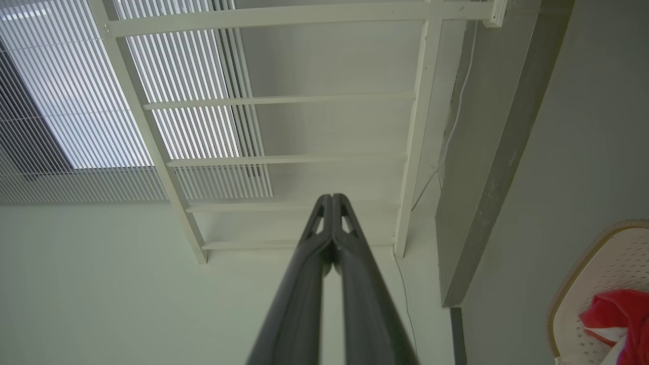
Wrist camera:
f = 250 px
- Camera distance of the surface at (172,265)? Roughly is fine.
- about 110 centimeters
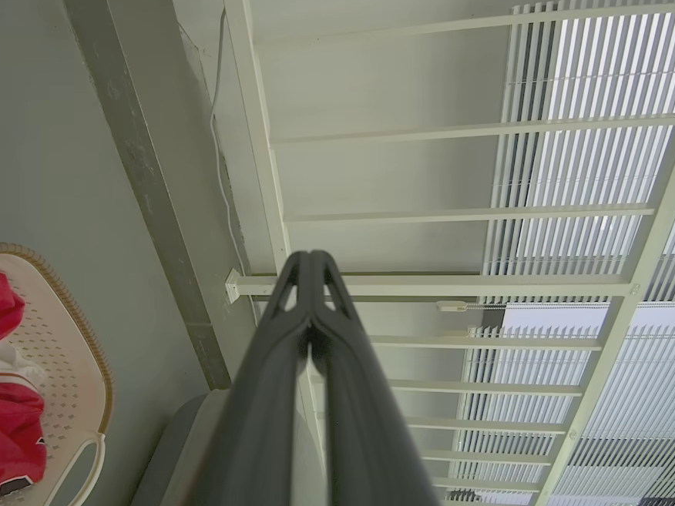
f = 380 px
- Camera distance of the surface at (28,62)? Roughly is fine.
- about 45 centimeters
